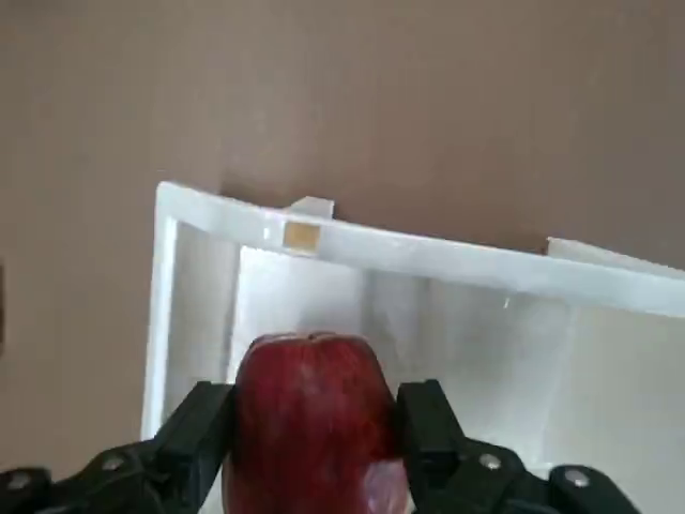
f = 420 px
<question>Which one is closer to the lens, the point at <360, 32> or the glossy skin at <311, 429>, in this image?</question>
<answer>The glossy skin at <311, 429>.</answer>
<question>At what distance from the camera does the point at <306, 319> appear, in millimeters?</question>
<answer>238 millimeters.</answer>
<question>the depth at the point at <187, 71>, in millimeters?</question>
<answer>211 millimeters.</answer>
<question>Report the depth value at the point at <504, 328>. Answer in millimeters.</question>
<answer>240 millimeters.</answer>
